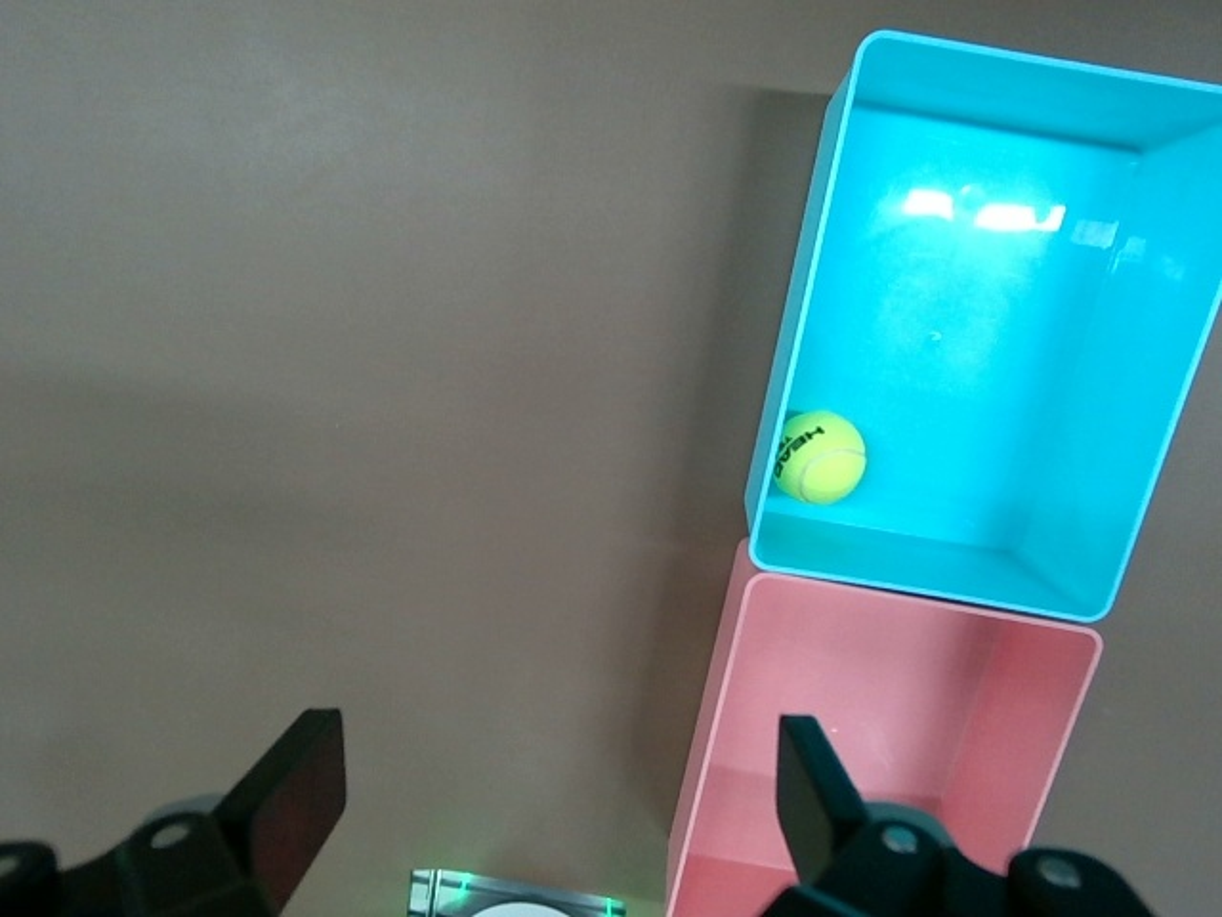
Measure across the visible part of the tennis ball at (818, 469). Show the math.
True size ≈ 6.2 cm
Edges: (812, 501), (831, 413)
Size in the image = √((831 - 812)² + (501 - 413)²) = 90 px
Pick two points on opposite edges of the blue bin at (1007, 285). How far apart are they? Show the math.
True size ≈ 32.2 cm
Edges: (943, 597), (1050, 59)
Size in the image = √((1050 - 943)² + (597 - 59)²) = 549 px
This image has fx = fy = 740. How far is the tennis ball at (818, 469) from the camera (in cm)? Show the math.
Distance = focal length × true size / size in the image = 740 × 6.2 / 90 = 51.0 cm
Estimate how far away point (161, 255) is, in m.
0.539
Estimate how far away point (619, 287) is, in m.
0.534
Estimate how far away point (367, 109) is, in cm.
51.1
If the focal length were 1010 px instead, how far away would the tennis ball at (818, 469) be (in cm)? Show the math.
Distance = focal length × true size / size in the image = 1010 × 6.2 / 90 = 69.6 cm
